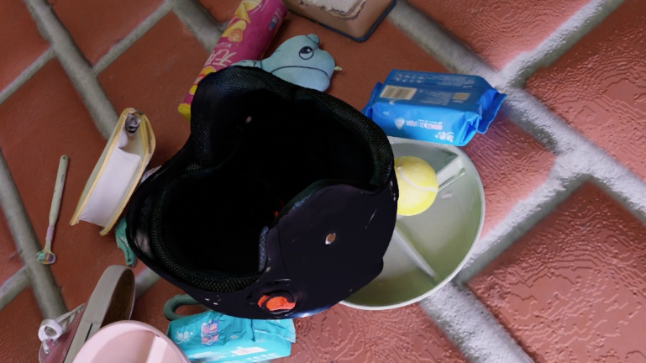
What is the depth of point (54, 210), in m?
1.178
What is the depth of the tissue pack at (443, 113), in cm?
89.6
